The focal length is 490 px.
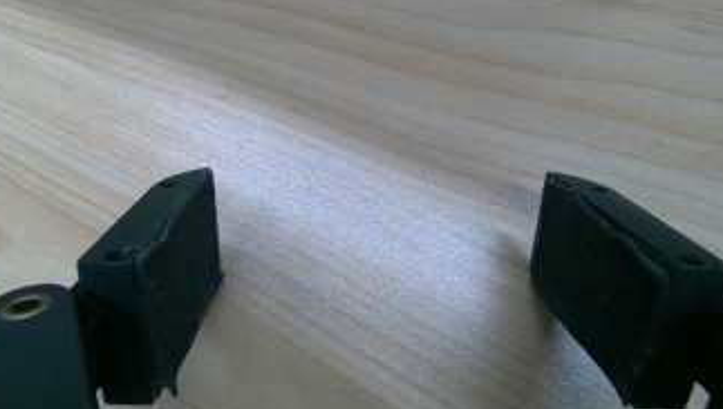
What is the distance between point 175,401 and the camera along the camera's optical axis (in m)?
0.092

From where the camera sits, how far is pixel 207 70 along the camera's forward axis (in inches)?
5.04

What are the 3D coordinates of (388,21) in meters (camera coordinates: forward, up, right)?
(0.139, 0.053, 0.008)

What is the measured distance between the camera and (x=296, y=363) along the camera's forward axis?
96 millimetres

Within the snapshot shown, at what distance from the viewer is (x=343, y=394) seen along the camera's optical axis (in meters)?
0.094

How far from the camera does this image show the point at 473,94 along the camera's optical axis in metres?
0.128

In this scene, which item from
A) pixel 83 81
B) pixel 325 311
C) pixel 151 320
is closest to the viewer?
pixel 151 320

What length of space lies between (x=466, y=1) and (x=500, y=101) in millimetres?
38

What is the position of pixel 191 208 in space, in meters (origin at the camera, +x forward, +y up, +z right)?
(0.079, -0.001, -0.028)

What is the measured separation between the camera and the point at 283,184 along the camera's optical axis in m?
0.114

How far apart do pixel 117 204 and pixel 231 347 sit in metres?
0.044

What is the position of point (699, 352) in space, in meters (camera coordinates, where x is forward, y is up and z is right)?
(0.066, -0.019, 0.044)

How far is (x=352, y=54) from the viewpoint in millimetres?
133

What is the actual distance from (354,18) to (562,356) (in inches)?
4.01

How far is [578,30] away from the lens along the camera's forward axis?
14.0 centimetres

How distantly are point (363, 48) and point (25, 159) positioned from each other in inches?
3.58

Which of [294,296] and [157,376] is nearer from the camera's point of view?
[157,376]

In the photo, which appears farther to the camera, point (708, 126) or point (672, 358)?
point (708, 126)

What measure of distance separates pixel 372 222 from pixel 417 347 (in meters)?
0.029

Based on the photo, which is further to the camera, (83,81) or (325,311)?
(83,81)

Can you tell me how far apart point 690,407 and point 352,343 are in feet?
0.196

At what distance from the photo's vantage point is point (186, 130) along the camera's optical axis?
119 mm

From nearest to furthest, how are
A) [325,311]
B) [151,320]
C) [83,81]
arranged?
[151,320]
[325,311]
[83,81]
